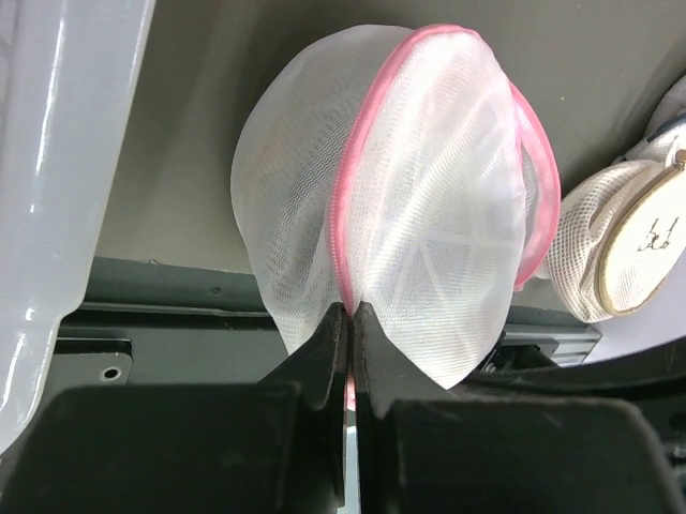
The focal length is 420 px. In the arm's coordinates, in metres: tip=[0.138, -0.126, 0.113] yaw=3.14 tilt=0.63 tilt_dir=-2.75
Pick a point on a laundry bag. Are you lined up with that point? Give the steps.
Laundry bag: at (620, 240)
Where the gripper would land if lowered vertically: (240, 194)
Error right in the image ≈ 0.322 m
Error up in the image ≈ -0.115 m
Image right, in the arm's axes = (cos(yaw), sin(yaw)) = (cos(3.14), sin(3.14)) = (-1.000, 0.002)
Image up, in the arm's axes = (-sin(yaw), cos(yaw)) = (-0.002, -1.000)
Move = error right × image right + error up × image up = 0.322 × (-1.000, 0.002) + (-0.115) × (-0.002, -1.000) = (-0.322, 0.116) m
New position = tip + move = (0.138, -0.126) + (-0.322, 0.116) = (-0.184, -0.010) m
Length of the move = √((-0.322)² + 0.116²) = 0.342 m
Lined up (within 0.02 m)? 0.342 ≥ 0.02, so no
